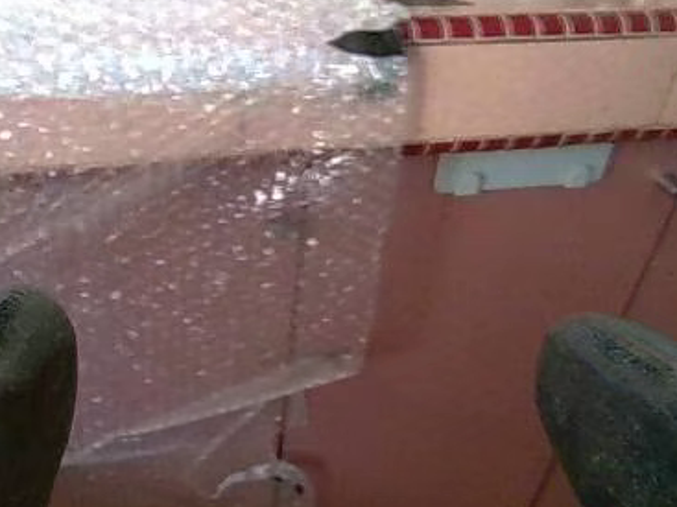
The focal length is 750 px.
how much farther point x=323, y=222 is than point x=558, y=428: 14.4 in.
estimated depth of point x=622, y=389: 3.3 in.
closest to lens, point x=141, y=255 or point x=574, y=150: Point x=141, y=255.
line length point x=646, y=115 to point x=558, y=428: 18.9 in.
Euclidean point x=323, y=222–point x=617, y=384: 15.1 in.
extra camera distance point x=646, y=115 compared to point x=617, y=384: 17.5 in.
